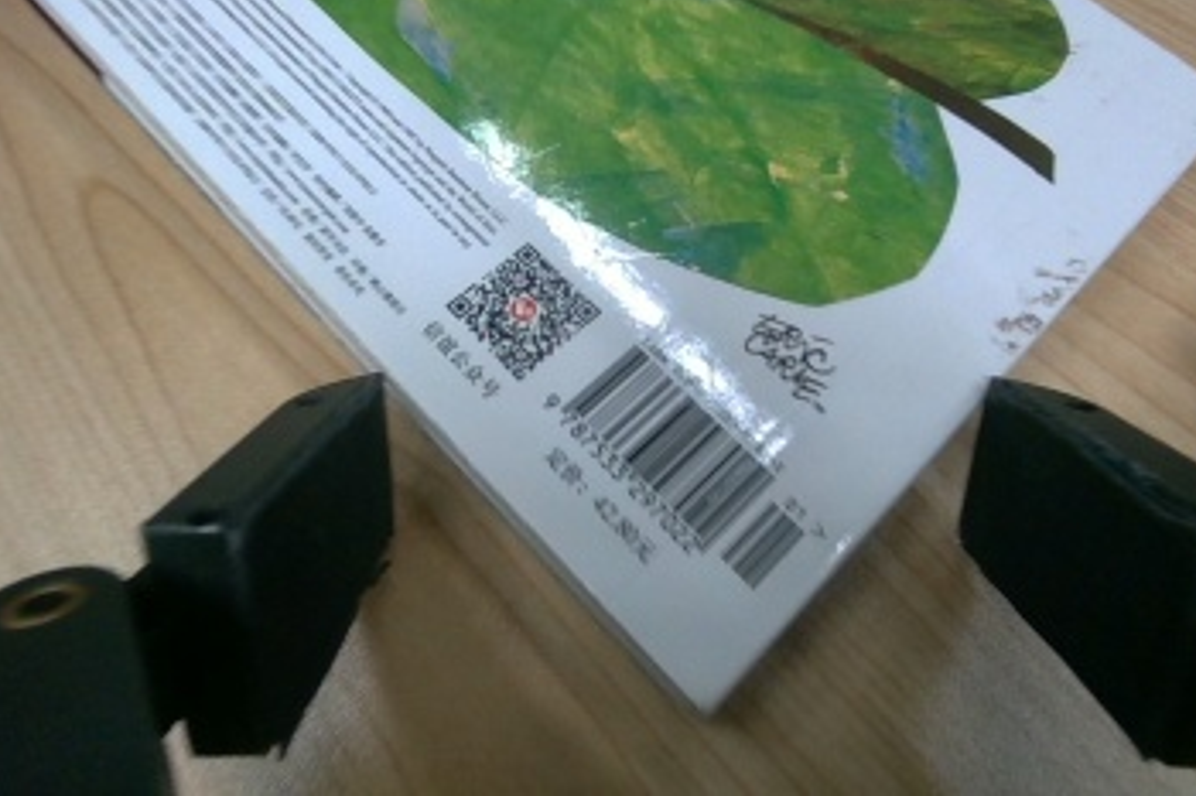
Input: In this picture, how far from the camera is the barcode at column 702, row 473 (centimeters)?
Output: 9.2
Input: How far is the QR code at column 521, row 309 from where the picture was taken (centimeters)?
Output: 10.1
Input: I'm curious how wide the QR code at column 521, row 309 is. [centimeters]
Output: 1.4
